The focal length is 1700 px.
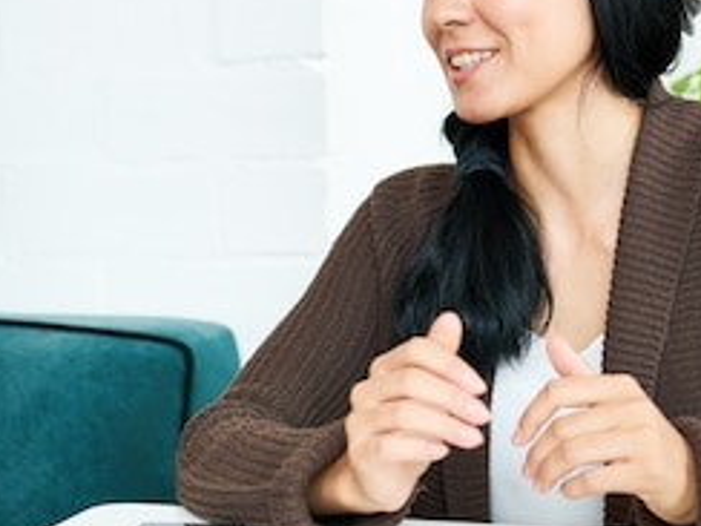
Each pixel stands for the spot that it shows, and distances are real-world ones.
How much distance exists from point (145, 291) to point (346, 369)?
0.54 meters

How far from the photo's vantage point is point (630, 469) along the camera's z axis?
111 centimetres

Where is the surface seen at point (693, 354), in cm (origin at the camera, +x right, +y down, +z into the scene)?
(29, 8, 150)

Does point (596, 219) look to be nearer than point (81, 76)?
Yes

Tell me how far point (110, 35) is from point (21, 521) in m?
0.62

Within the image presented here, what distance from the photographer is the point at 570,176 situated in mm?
1677

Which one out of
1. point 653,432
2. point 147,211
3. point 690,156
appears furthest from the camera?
point 147,211

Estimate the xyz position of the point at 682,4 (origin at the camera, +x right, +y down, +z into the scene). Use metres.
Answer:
(0.31, -0.24, 1.64)

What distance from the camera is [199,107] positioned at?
2.05m

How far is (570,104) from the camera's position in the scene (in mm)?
1655

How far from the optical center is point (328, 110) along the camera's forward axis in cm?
201

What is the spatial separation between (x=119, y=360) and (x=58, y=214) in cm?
39

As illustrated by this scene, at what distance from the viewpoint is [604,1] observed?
159 cm

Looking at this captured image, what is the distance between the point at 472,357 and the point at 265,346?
0.19 meters

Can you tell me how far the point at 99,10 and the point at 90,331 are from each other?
454 millimetres

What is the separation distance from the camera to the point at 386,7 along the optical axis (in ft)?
7.11

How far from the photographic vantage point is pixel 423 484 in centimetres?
160

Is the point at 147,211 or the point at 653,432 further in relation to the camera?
the point at 147,211

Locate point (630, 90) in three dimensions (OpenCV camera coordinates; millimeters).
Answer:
(262, -162, 1641)

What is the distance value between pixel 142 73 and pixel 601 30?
67cm

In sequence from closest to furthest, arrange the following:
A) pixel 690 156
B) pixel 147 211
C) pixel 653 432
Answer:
pixel 653 432
pixel 690 156
pixel 147 211

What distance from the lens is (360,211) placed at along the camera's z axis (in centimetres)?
173
